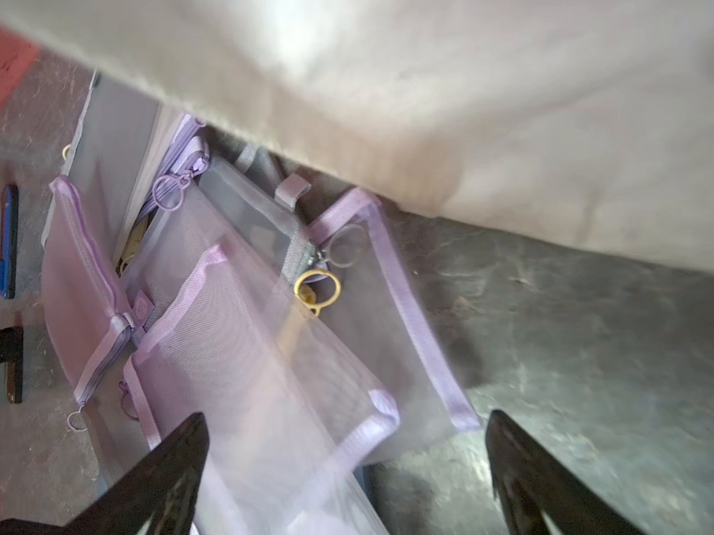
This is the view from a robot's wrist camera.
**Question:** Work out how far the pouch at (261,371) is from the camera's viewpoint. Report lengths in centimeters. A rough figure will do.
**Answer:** Close to 17 cm.

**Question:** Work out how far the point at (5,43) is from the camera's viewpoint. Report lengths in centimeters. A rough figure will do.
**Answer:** Close to 38 cm.

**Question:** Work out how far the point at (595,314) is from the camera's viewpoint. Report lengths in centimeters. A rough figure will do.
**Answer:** Close to 12 cm.

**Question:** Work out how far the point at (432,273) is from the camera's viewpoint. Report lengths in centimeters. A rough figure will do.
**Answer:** Close to 15 cm.

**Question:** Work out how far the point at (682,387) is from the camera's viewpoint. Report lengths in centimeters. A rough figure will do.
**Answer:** Close to 11 cm.

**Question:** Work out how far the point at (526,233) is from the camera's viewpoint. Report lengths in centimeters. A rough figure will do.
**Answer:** Close to 13 cm.

